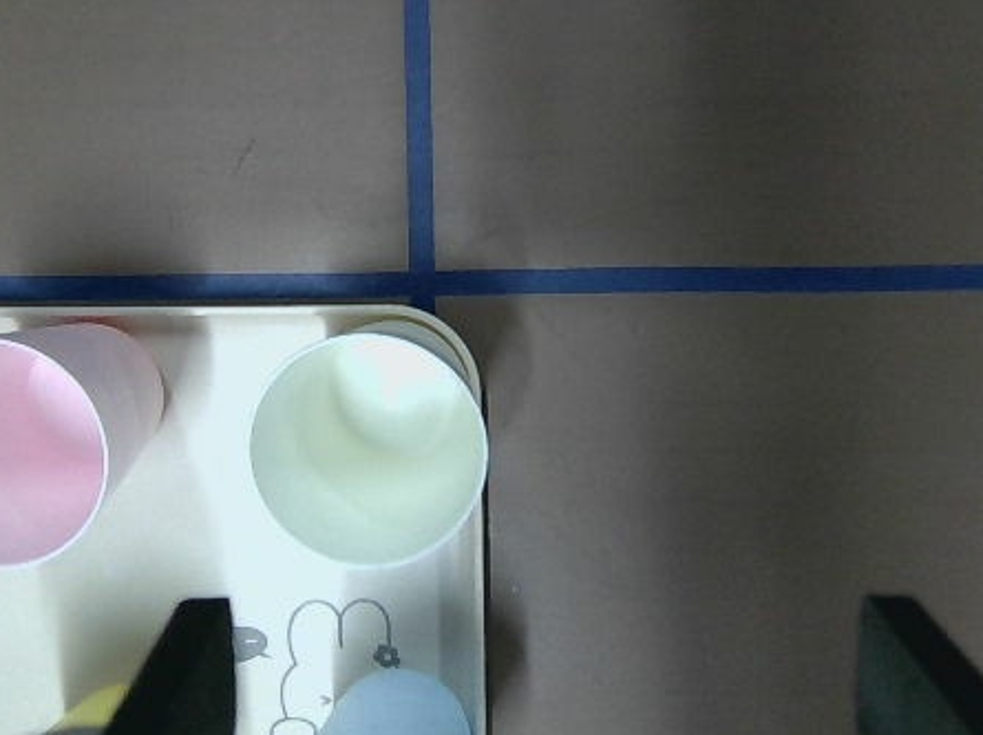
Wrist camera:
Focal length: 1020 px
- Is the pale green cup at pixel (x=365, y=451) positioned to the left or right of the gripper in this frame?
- Left
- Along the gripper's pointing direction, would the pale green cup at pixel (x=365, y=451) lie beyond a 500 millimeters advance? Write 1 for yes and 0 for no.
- 0
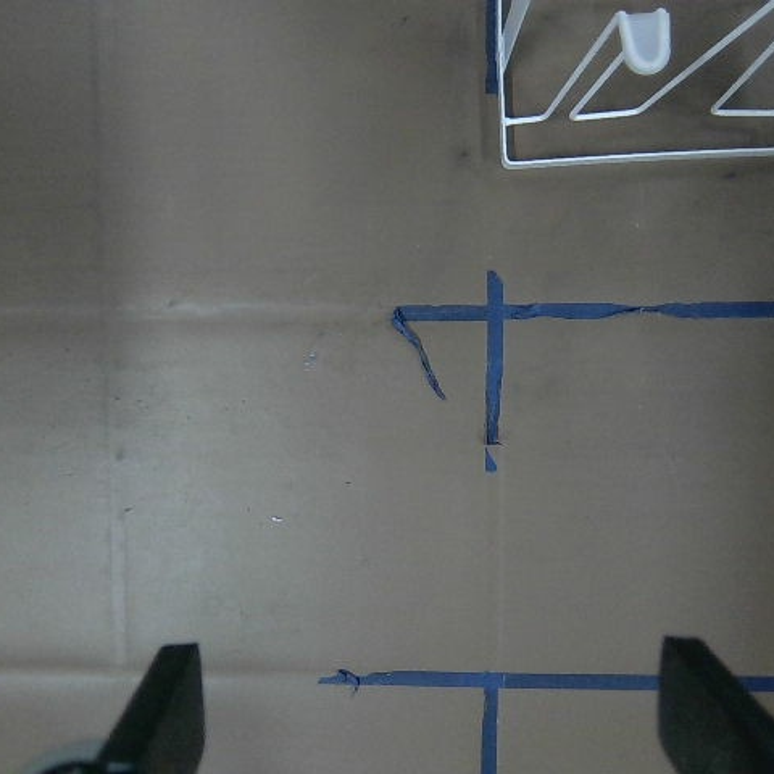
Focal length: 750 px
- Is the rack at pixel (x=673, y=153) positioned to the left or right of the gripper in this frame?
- Right
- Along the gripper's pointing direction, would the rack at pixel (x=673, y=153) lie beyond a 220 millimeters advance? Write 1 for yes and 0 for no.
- 1
